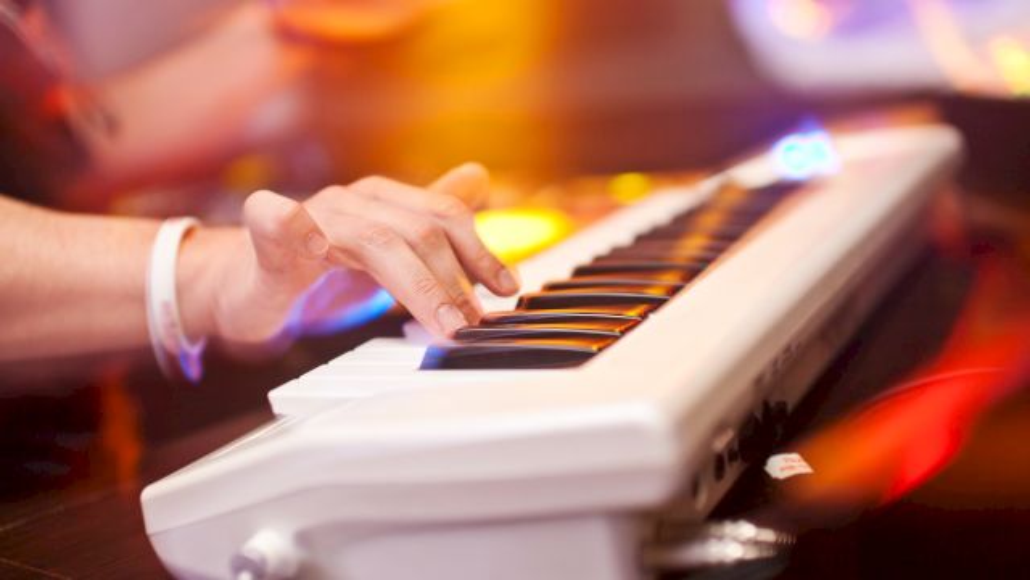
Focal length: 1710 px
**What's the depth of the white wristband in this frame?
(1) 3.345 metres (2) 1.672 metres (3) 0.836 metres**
3

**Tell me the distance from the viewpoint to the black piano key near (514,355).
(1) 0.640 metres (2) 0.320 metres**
1

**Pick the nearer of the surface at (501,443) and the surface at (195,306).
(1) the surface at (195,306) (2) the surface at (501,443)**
2

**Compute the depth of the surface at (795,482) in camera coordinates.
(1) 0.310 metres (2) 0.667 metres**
2

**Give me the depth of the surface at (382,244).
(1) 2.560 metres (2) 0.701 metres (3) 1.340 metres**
2

